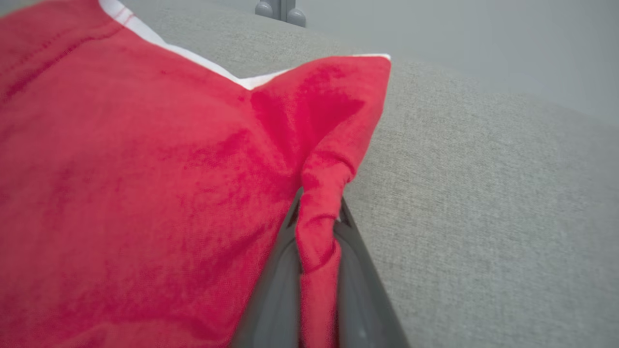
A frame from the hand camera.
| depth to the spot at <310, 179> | 8.8 centimetres |
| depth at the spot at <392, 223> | 12.5 centimetres |
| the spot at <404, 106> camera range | 17.6 centimetres |
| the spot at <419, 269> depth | 11.4 centimetres |
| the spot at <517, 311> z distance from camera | 11.1 centimetres |
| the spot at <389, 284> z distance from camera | 10.9 centimetres |
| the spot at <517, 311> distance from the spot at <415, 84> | 16.3 centimetres |
